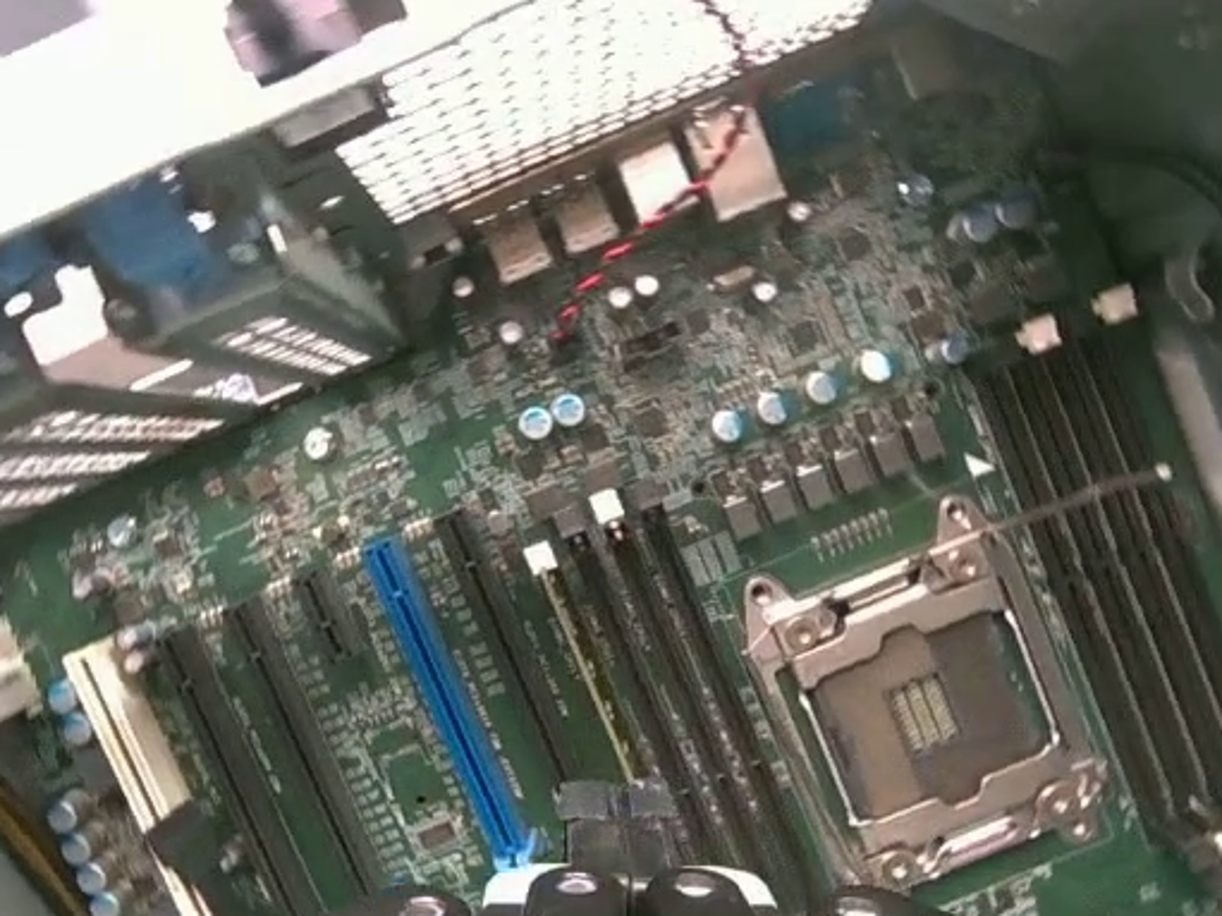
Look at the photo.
Suppose the square chip socket gets nudged to the right in the picture; would it end up more centred?
A: no
B: yes
-> A: no
Turned upside down by a half turn, would the image show the square chip socket in its right half?
A: no
B: yes
-> A: no
